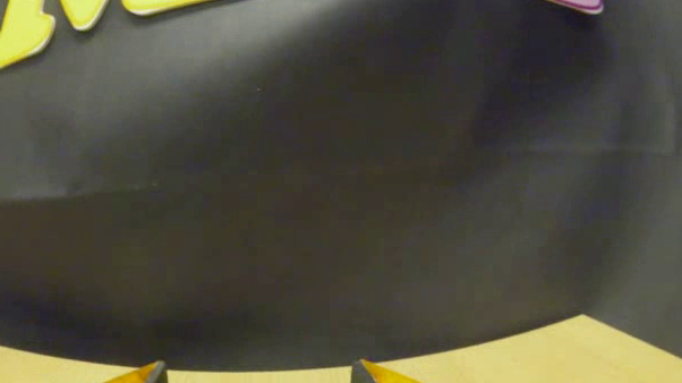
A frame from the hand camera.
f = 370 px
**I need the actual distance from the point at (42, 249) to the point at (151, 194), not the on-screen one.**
5.3 inches.

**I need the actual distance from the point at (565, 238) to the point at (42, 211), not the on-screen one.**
18.9 inches.

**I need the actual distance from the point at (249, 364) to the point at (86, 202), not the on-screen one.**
8.5 inches.

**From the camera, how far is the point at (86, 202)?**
9.6 inches.

